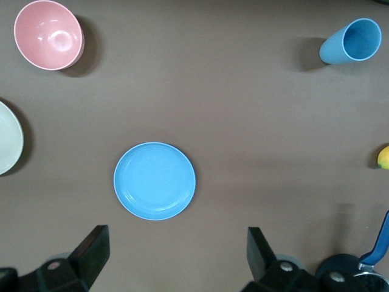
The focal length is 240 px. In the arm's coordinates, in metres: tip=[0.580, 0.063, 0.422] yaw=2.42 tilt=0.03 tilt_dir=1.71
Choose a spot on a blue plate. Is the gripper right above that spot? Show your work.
Blue plate: pixel (155, 180)
Where the gripper would land: (185, 147)
Error right in the picture: about -0.077 m
Error up in the picture: about -0.082 m
Picture right, in the arm's axes = (cos(yaw), sin(yaw)) = (cos(2.42), sin(2.42)) = (-0.751, 0.661)
Picture up, in the arm's axes = (-sin(yaw), cos(yaw)) = (-0.661, -0.751)
Move = error right * picture right + error up * picture up = -0.077 * (-0.751, 0.661) + (-0.082) * (-0.661, -0.751) = (0.112, 0.011) m
Target = tip + move = (0.580, 0.063) + (0.112, 0.011) = (0.692, 0.074) m
Distance to move = sqrt(0.112^2 + 0.011^2) = 0.113 m
Lined up (within 0.02 m)? 0.113 >= 0.02, so no
